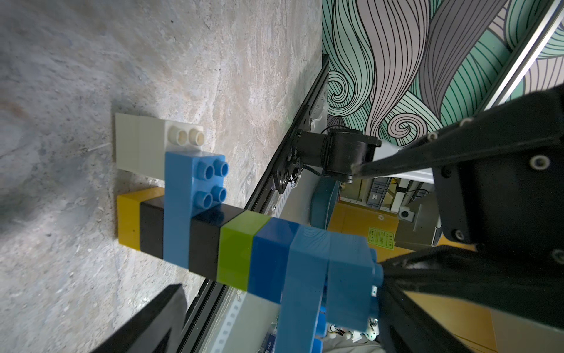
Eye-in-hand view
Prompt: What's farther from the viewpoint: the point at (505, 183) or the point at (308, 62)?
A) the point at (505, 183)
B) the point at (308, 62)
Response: B

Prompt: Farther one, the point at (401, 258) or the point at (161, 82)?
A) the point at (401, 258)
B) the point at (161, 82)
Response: B

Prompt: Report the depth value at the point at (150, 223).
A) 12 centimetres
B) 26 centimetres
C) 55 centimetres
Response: A

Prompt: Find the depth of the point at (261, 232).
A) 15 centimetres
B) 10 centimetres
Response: B

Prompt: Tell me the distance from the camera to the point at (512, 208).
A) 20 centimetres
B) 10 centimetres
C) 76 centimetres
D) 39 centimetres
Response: B

